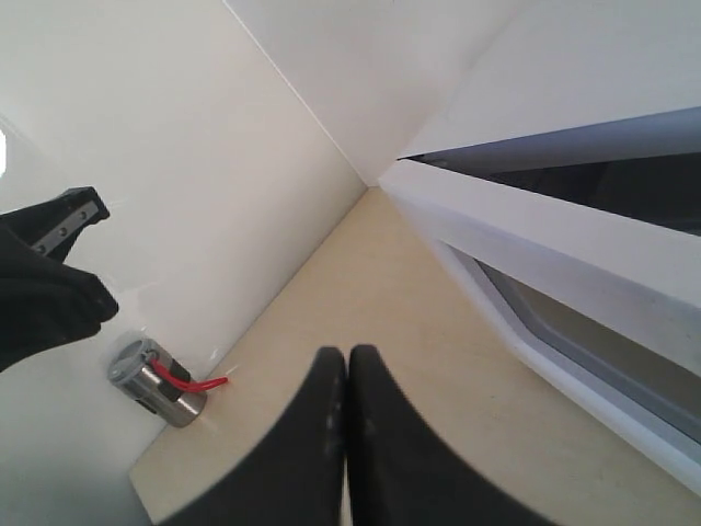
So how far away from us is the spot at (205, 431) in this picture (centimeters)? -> The z-distance from the camera to the spot at (205, 431) is 89.4 cm.
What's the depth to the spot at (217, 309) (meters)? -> The spot at (217, 309) has a depth from the camera of 1.058 m.
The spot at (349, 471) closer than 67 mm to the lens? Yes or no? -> no
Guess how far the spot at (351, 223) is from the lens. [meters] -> The spot at (351, 223) has a depth from the camera of 1.170 m.
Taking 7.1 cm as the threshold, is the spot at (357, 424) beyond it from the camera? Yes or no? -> yes
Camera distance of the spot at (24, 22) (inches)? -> The range from the camera to the spot at (24, 22) is 33.9 in.
